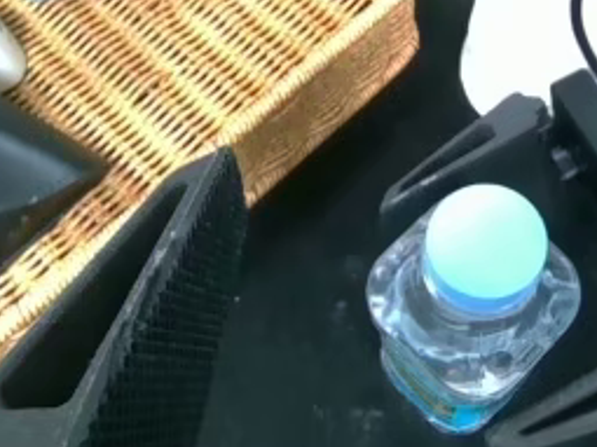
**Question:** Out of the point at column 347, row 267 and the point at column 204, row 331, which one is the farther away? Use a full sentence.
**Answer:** Comparing the point at column 347, row 267 with the point at column 204, row 331, the object at greater depth is the point at column 347, row 267.

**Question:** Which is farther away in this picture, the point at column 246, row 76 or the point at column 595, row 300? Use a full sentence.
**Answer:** Ranking the point at column 246, row 76 and the point at column 595, row 300 by depth, the farther comes out as the point at column 246, row 76.

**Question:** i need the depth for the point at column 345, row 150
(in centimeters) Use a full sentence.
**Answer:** From the viewpoint of this photo, the point at column 345, row 150 is 38.2 cm away.

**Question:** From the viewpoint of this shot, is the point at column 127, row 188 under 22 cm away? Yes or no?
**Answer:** No.

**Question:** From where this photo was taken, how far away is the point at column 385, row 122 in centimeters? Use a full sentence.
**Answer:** In this image, the depth of the point at column 385, row 122 is roughly 38.5 cm.

